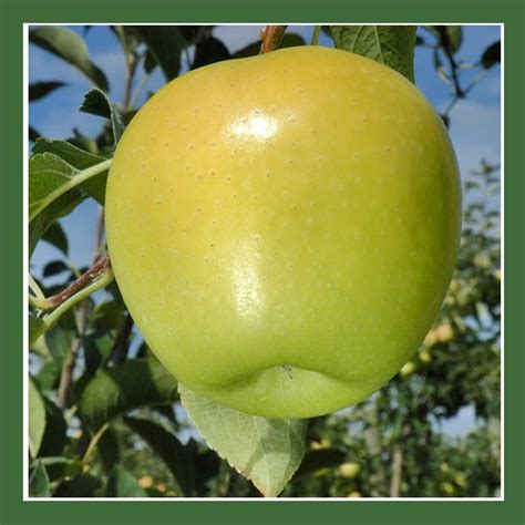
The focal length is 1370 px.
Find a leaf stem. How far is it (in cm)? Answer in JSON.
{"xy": [70, 186], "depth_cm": 33.0}
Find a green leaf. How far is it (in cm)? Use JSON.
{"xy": [249, 441], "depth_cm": 33.9}
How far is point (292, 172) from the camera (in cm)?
27.7
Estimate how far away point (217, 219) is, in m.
0.28
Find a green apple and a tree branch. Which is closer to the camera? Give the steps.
Green apple: at (286, 226), depth ≈ 27.7 cm
Tree branch: at (73, 286), depth ≈ 33.1 cm
Comparison: 27.7 < 33.1
Answer: green apple
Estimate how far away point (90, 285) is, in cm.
33.2
